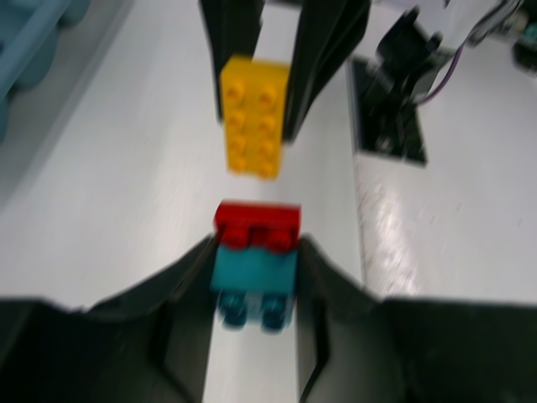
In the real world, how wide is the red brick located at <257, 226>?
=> 1.6cm
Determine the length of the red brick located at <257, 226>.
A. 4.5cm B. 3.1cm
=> B
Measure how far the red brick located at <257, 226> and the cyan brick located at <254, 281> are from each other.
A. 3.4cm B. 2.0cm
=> B
